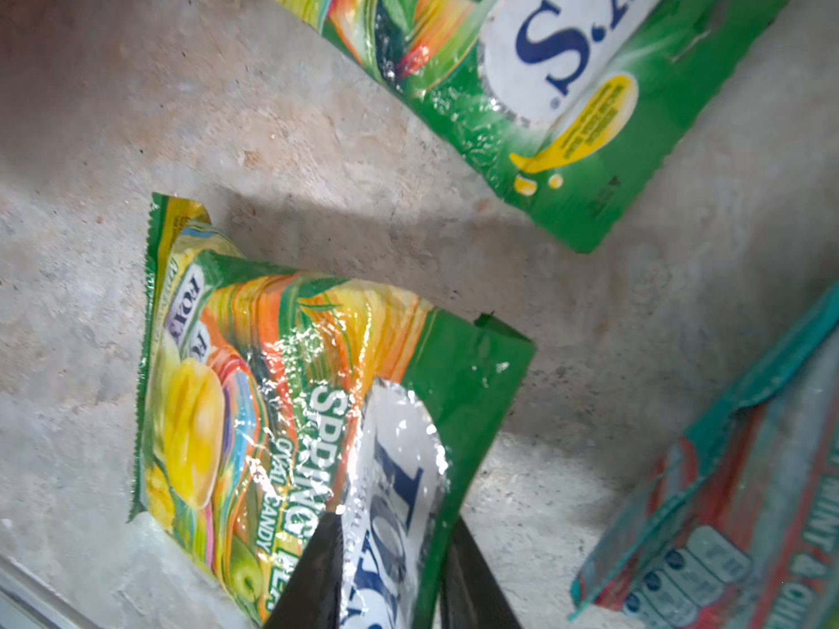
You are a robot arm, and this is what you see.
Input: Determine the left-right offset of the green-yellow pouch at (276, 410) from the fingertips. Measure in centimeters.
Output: left: 3.2 cm
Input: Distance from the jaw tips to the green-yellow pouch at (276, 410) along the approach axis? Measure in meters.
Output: roughly 0.028 m
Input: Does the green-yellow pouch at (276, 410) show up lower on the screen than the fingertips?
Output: no
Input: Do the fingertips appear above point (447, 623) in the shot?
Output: yes
